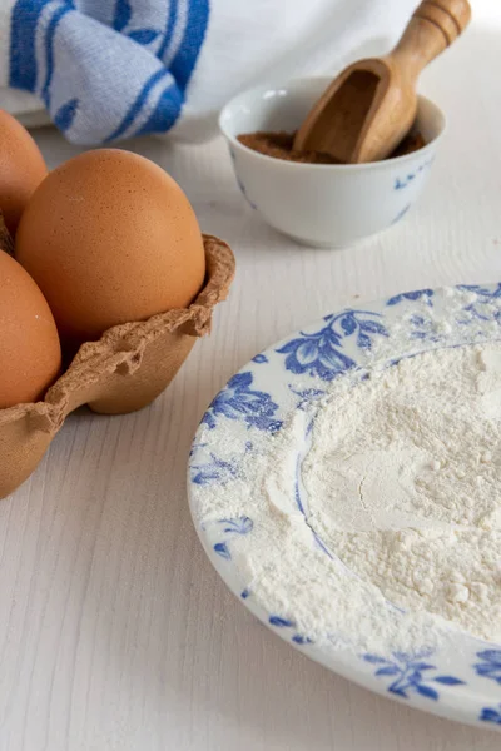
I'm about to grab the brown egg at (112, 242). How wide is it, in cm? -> The width across the brown egg at (112, 242) works out to 4.4 centimetres.
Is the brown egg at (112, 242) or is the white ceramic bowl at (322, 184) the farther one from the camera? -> Measured from the camera, the farther of the brown egg at (112, 242) and the white ceramic bowl at (322, 184) is the white ceramic bowl.
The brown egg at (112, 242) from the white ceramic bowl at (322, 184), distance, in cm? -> A straight line from the brown egg at (112, 242) to the white ceramic bowl at (322, 184) would be 10.6 centimetres long.
